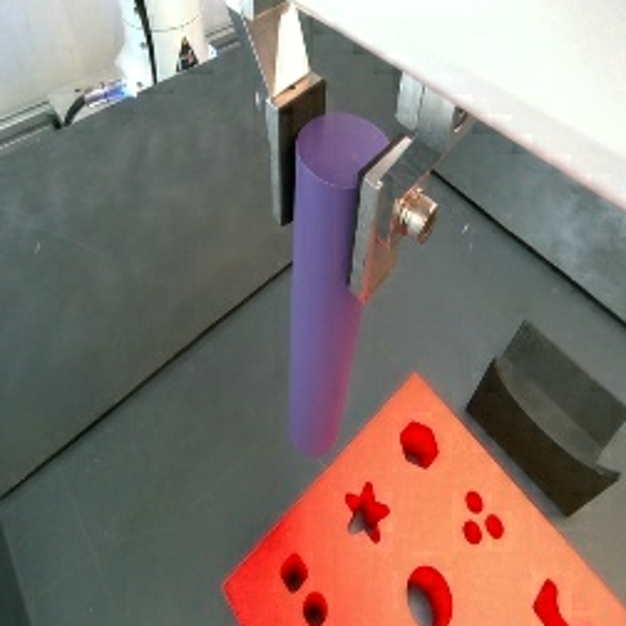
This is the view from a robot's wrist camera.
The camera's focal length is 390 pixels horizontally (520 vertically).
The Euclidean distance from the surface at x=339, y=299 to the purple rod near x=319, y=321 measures 1.4 cm.
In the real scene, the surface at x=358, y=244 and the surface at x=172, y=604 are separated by 31.4 cm, point to point.
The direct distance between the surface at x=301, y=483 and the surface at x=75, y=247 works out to 28.7 cm.
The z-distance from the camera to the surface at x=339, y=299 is 15.8 cm.
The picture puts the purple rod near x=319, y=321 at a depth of 16.6 cm.
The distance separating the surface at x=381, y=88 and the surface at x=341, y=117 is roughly 52.7 cm.
